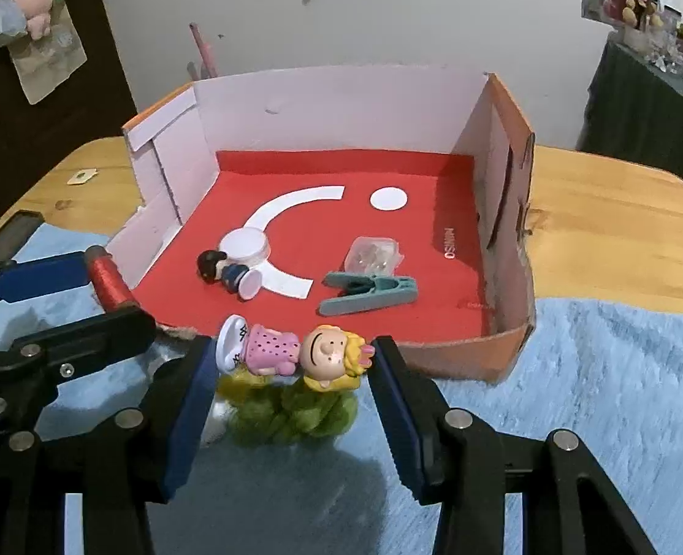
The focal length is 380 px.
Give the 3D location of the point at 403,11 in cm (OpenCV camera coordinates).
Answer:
(21.3, -78.3, 92.7)

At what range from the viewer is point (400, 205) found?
320 mm

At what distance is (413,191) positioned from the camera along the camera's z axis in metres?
0.329

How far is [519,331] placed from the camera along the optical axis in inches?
6.51

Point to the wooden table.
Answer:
[630, 225]

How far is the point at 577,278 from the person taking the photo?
0.255 meters

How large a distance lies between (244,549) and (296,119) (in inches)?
13.20

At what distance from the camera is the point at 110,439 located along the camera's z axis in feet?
0.209

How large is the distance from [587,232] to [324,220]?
9.45 inches

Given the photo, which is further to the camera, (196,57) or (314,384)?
(196,57)

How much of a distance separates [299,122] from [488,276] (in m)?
0.216

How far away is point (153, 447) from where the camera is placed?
2.67 inches

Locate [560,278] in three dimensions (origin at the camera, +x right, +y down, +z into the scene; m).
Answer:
(0.169, 0.003, 0.257)

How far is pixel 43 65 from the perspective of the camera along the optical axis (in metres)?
0.847

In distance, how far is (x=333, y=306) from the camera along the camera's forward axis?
0.775ft

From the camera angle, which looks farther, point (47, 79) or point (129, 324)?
point (47, 79)

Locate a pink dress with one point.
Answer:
[294,348]

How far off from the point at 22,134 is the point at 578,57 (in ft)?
6.008

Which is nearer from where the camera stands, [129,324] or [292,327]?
[129,324]
